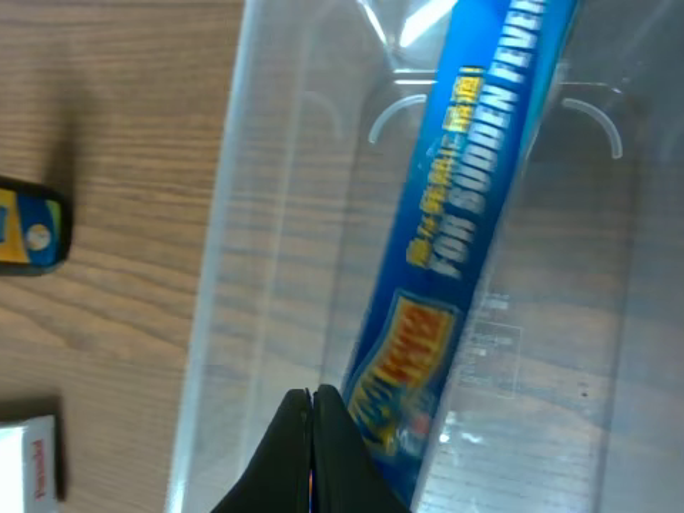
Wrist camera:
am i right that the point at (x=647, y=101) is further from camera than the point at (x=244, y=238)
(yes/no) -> no
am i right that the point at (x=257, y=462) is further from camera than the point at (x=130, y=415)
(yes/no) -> no
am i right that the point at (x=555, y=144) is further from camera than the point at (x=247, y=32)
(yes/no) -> no
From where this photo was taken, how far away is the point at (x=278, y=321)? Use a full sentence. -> In camera coordinates, the point at (x=278, y=321) has a depth of 0.221 meters.
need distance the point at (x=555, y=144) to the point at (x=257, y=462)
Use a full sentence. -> Going straight from the point at (x=555, y=144) to the point at (x=257, y=462) covers 0.180 meters.
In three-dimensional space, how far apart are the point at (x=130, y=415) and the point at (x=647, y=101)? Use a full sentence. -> A straight line from the point at (x=130, y=415) to the point at (x=647, y=101) would be 0.279 meters long.
